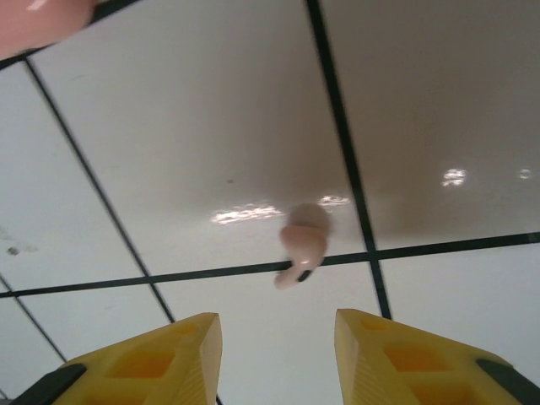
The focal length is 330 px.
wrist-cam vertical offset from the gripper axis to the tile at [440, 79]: Up: 63 mm.
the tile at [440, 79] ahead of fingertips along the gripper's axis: 24 mm.
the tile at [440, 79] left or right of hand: Right.
